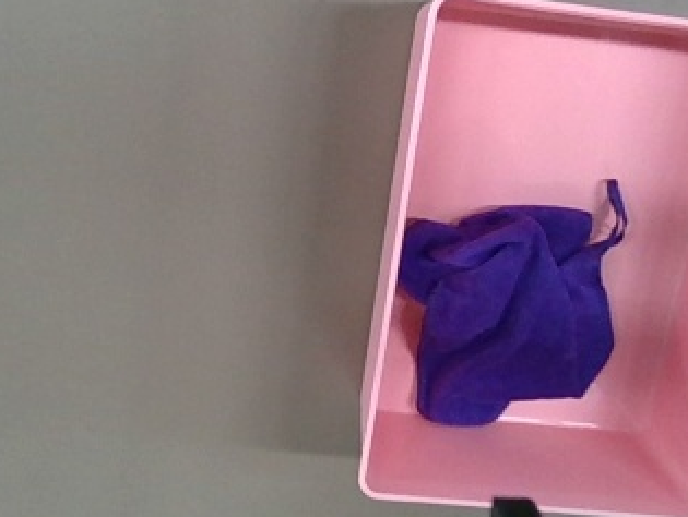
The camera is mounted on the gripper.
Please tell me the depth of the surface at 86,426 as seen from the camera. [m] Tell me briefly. I'd say 0.636 meters.
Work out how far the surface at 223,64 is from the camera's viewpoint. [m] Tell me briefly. I'd estimate 0.556 meters.
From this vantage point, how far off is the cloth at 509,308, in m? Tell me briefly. Around 0.587 meters.
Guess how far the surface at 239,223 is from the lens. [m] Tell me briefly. 0.592 meters from the camera.
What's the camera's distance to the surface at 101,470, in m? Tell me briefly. Depth: 0.649 meters.
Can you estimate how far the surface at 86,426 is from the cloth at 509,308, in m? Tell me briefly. Roughly 0.325 meters.
